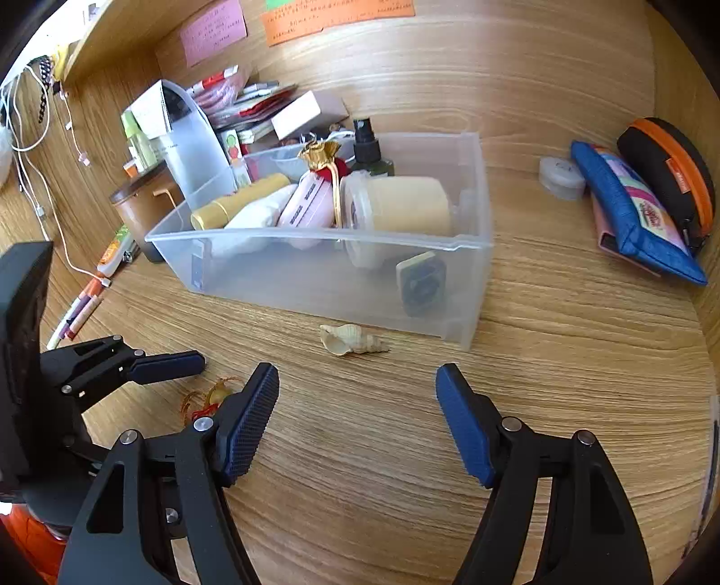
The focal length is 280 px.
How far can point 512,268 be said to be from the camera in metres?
0.186

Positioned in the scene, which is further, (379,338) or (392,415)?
(379,338)

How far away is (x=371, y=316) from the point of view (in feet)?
0.545

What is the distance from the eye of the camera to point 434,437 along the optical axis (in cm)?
12.2

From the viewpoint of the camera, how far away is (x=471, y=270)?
107 millimetres

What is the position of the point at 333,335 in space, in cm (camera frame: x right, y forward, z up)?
(-1.3, 16.2, -2.1)

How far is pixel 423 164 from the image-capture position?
0.225 metres

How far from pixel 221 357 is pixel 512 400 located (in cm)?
18.9

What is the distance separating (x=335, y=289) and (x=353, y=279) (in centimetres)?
1.8

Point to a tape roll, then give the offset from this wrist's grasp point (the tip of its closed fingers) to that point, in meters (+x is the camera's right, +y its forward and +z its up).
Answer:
[560, 178], offset (0.227, 0.096, 0.172)

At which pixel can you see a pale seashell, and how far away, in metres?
(351, 341), 0.159 metres

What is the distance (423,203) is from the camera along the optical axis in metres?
0.168

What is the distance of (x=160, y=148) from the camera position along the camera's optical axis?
30.0cm

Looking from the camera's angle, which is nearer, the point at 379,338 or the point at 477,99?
the point at 379,338

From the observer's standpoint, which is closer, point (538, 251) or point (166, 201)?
point (538, 251)

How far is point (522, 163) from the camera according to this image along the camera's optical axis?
279 millimetres

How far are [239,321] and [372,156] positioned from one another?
0.554ft

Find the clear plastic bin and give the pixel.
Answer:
(464, 243)

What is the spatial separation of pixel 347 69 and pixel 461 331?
344mm

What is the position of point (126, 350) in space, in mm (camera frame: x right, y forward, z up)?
(-148, 131, -33)
